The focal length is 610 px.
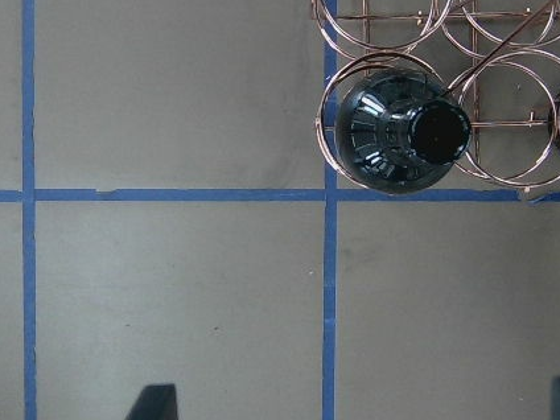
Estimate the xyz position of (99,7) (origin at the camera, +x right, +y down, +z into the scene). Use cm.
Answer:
(-14.4, -16.2, 48.8)

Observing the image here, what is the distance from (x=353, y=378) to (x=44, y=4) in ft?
1.288

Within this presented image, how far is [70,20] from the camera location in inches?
19.31

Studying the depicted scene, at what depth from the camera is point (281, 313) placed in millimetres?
509

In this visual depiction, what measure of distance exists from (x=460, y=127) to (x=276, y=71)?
0.273 meters

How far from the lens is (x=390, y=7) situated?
47.5 centimetres

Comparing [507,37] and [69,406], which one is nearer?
[507,37]

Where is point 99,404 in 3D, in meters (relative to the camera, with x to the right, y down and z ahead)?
(-0.147, 0.159, 0.525)

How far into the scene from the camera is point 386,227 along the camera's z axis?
496mm

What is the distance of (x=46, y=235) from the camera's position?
1.678 feet

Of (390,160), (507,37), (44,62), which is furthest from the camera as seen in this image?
(44,62)

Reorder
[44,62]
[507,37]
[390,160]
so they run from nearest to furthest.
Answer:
[390,160] → [507,37] → [44,62]

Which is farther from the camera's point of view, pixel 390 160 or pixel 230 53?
pixel 230 53

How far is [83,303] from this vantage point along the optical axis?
0.516 m

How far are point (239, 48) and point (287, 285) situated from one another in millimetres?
197

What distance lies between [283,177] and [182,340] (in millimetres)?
157

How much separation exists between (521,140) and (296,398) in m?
0.280

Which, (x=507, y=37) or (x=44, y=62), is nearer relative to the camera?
(x=507, y=37)

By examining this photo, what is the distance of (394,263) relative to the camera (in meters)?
0.499

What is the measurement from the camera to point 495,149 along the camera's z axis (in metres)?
0.483

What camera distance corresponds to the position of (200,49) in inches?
19.20

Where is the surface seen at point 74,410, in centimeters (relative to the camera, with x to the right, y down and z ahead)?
(-16.8, 16.4, 52.7)

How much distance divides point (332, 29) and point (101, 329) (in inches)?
12.13
